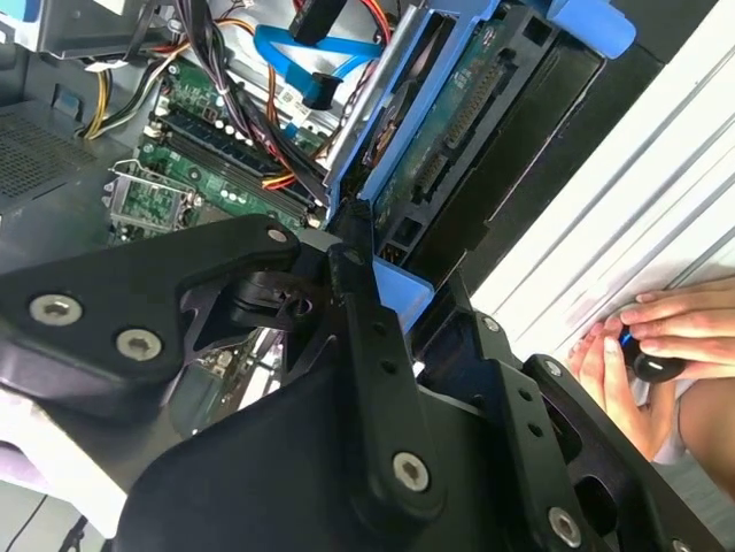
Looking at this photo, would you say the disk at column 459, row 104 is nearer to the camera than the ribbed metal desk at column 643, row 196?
Yes

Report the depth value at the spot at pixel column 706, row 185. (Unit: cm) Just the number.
37.8

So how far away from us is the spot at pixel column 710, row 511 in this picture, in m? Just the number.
1.801

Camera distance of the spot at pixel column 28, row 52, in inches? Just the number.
14.4

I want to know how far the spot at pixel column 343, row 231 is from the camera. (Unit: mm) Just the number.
133

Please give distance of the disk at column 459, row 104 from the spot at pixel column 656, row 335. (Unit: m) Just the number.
0.379

